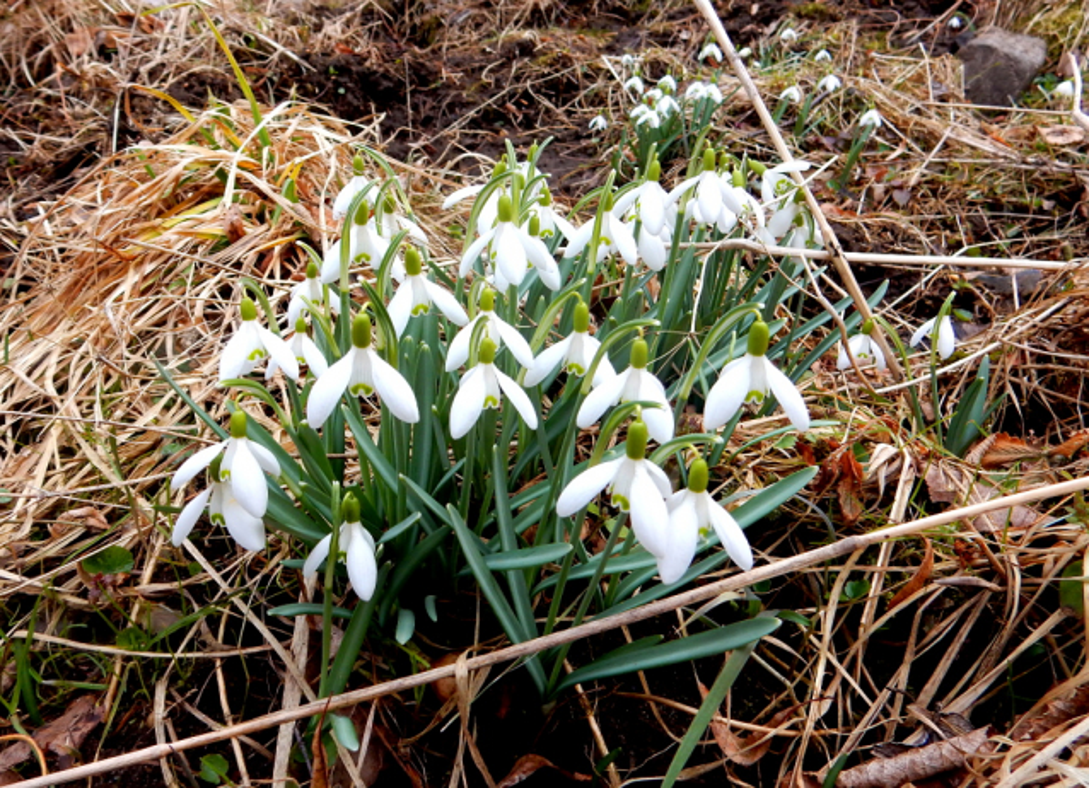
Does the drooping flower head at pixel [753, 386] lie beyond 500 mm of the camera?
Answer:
No
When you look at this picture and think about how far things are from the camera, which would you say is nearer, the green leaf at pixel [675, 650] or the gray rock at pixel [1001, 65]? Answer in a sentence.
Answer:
The nearer one is the green leaf.
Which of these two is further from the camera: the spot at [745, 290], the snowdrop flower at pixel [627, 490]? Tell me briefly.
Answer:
The spot at [745, 290].
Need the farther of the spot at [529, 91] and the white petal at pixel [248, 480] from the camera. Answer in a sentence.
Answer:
The spot at [529, 91], it's more distant.
